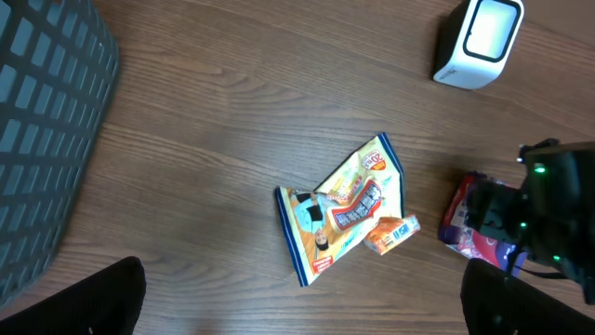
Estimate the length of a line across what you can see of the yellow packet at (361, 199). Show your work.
True size ≈ 19.7 cm
Endpoints: (287, 239), (404, 177)
Size in the image = sqrt((404 - 287)^2 + (239 - 177)^2) = 132 px
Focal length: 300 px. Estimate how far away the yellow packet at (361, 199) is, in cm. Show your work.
Distance from the camera = focal length * true size / size in the image = 300 * 19.7 / 132 = 44.8 cm
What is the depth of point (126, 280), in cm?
8.7
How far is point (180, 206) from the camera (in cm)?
43.1
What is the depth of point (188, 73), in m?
0.440
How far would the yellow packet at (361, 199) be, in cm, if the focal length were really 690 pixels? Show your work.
Distance from the camera = focal length * true size / size in the image = 690 * 19.7 / 132 = 103.0 cm
